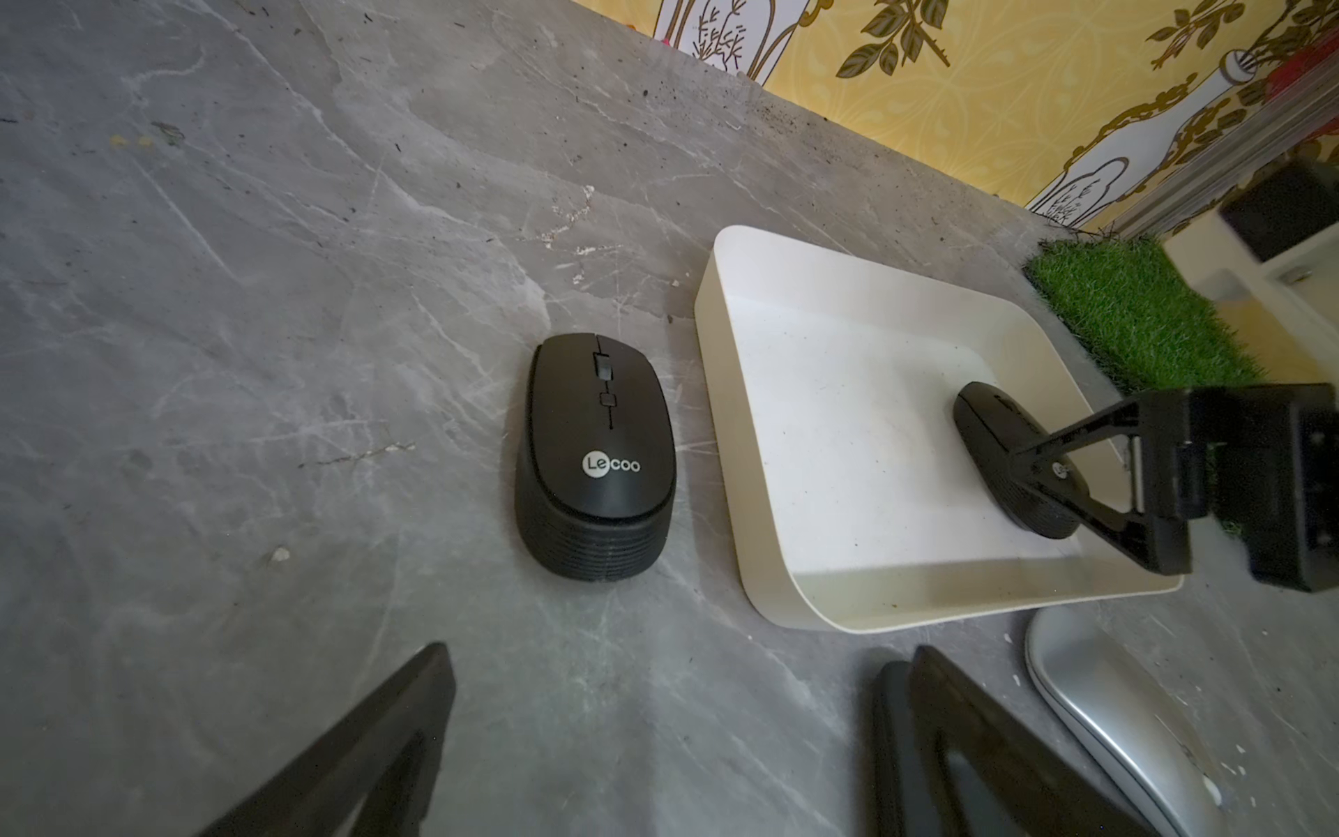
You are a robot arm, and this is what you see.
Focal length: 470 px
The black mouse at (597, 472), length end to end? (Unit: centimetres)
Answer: 9.6 cm
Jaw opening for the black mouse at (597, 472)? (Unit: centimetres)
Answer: 5.7 cm
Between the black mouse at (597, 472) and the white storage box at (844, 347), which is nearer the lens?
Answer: The black mouse
